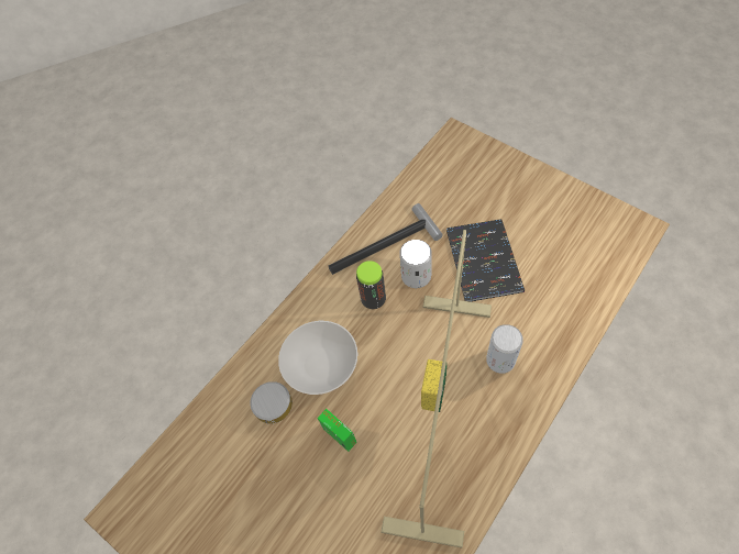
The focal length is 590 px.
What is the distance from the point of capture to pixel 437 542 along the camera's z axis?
3.682ft

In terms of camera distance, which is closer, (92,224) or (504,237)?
(504,237)

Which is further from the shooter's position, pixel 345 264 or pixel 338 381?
pixel 345 264

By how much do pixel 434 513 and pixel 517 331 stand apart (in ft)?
1.321

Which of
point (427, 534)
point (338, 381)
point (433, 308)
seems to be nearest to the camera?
point (427, 534)

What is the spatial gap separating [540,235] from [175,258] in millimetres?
1482

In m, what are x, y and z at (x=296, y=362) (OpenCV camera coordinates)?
(-0.163, 0.192, 1.337)

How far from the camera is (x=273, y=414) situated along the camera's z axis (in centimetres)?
125.5

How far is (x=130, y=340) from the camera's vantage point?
218.4 cm

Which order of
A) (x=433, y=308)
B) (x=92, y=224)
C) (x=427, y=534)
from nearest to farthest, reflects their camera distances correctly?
(x=427, y=534), (x=433, y=308), (x=92, y=224)

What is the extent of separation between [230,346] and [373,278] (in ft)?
3.333

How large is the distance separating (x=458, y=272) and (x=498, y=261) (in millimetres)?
397

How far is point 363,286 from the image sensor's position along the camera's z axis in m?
1.304

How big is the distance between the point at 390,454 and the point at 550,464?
83.6 cm

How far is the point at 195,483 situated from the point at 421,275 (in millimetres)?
655

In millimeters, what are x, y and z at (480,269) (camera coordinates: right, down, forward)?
(270, -18, 1415)

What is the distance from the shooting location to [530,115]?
2.584m

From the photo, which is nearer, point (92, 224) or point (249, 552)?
point (249, 552)

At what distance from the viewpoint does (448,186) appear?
1.567m

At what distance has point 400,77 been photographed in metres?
2.768

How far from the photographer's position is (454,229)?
1.481m

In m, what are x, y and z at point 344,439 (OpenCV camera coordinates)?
(-0.048, 0.321, 1.166)

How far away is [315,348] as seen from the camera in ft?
4.449
